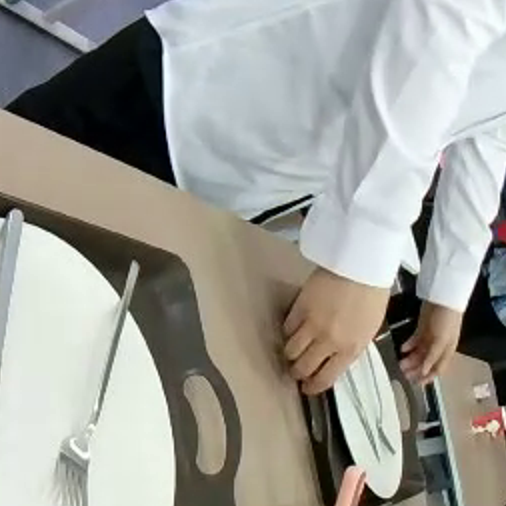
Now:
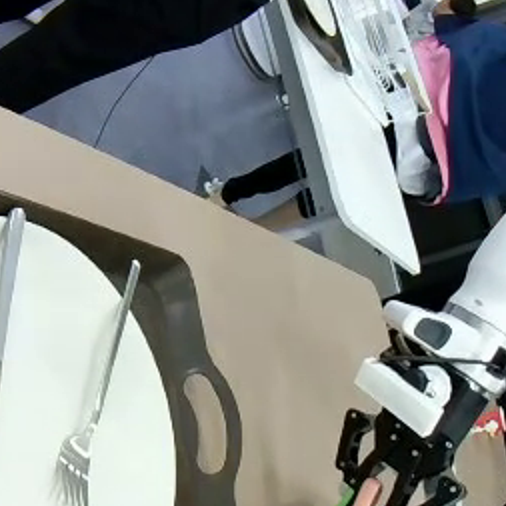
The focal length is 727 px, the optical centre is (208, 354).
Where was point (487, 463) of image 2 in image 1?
[488, 463]
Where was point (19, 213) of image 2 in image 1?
[17, 214]
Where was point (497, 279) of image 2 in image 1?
moved
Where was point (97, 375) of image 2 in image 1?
[95, 376]
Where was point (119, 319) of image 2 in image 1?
[117, 319]
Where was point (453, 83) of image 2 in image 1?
hidden
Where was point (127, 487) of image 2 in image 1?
[125, 488]
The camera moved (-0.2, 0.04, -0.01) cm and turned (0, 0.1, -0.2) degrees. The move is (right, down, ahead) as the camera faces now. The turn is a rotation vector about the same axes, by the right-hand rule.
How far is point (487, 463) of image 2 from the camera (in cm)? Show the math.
Match in image 1: (488, 463)
Lens distortion: too large to triangulate
Depth ≈ 243.8 cm
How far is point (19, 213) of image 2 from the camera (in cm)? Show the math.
Match in image 1: (17, 214)
Lens distortion: too large to triangulate
Depth ≈ 43.5 cm
